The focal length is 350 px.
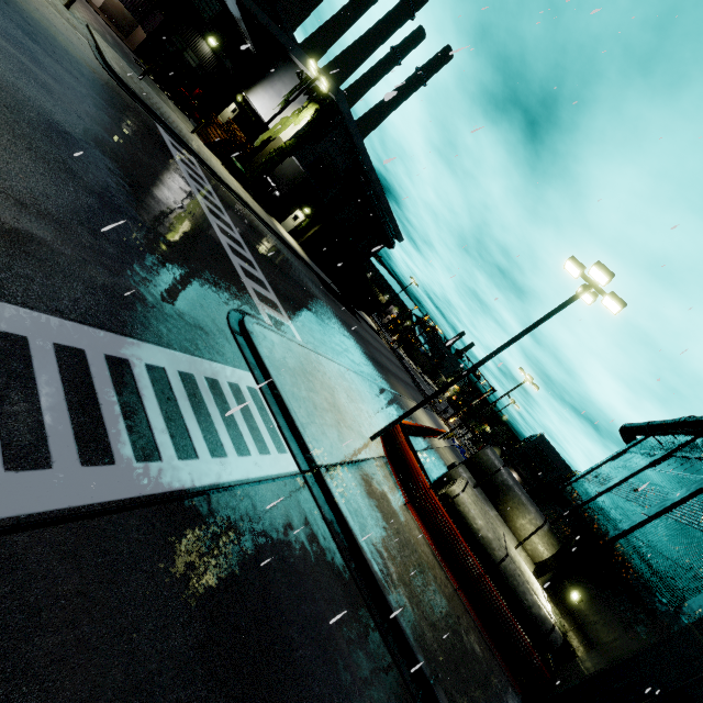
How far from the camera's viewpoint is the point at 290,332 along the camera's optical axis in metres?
14.9

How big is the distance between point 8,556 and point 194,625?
2.03 meters

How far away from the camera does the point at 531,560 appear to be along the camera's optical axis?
17031 millimetres

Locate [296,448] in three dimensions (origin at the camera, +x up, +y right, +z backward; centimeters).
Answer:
(-237, -135, -856)

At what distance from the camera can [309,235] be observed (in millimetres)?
37844

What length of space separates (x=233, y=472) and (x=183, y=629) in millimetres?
2513

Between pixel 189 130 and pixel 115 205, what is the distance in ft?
67.8

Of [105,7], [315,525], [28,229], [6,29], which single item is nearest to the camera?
[28,229]

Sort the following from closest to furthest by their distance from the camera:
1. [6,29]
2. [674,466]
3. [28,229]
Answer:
[28,229] < [6,29] < [674,466]

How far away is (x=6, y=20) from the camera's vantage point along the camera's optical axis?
34.1 ft

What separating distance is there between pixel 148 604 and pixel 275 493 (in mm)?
3173

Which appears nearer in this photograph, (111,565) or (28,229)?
(111,565)

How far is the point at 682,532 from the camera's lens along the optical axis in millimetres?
13945

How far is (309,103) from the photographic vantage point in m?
28.7

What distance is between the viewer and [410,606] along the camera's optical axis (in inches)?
353

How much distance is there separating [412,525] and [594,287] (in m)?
10.4

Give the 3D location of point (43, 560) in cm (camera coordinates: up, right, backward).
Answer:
(-192, -283, -322)

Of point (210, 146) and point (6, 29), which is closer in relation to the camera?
point (6, 29)

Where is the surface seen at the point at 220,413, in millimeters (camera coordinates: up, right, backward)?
(-1232, -2607, -6980)

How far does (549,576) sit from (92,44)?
3443 centimetres

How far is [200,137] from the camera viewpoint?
2700cm

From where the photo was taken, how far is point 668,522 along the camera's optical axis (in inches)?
602

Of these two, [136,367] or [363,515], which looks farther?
[363,515]
